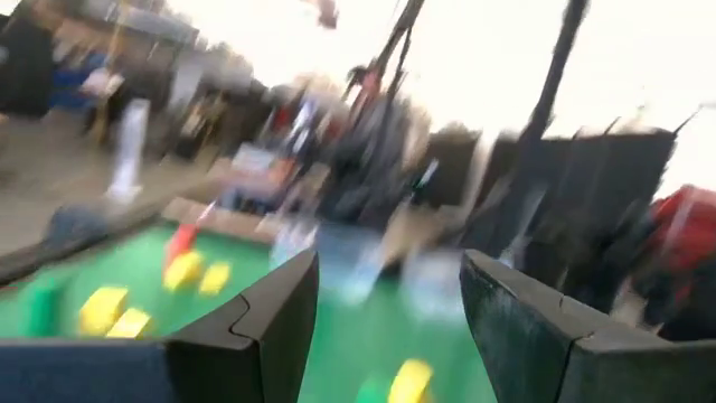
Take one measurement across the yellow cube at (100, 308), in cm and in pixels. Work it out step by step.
Real size ~ 3.8 cm
Opposite edges: (87, 299), (115, 319)
Size in the image = sqrt((115 - 87)**2 + (319 - 299)**2) = 34 px
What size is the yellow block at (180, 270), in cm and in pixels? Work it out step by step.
Real size ~ 6.4 cm
Opposite edges: (163, 279), (203, 260)
Size in the image = sqrt((203 - 163)**2 + (279 - 260)**2) = 44 px
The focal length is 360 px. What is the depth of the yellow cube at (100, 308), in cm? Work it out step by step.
Distance from the camera = focal length * real size / size in the image = 360 * 3.8 / 34 = 40.2 cm
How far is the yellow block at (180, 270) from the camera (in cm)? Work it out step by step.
Distance from the camera = focal length * real size / size in the image = 360 * 6.4 / 44 = 52.4 cm
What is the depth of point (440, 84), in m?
2.534
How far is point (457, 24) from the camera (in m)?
2.444
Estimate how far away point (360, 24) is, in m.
3.073
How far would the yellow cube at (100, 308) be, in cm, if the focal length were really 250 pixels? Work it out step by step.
Distance from the camera = focal length * real size / size in the image = 250 * 3.8 / 34 = 27.9 cm
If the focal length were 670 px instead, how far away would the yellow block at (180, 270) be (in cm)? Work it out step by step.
Distance from the camera = focal length * real size / size in the image = 670 * 6.4 / 44 = 97.5 cm
